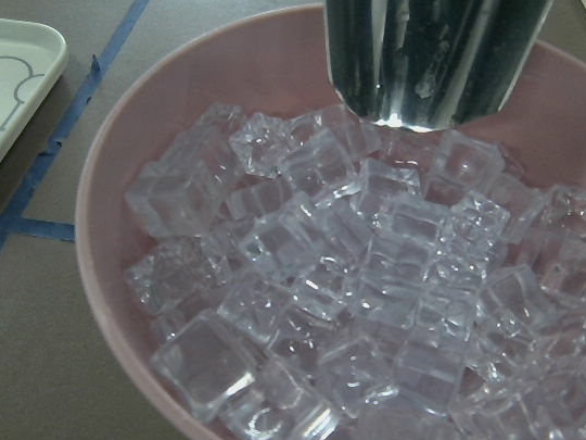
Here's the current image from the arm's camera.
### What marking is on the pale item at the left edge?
It has thin grey curved outlines drawn on it.

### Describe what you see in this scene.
A round pink container full of clear cubes sits on a grey-brown surface marked with strips of blue tape. A shiny metallic object reaches in from the top of the view over the container. Part of a white tray-like item shows at the upper left.

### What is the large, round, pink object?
A bowl or tub

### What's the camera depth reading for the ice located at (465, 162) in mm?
220

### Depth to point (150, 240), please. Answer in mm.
177

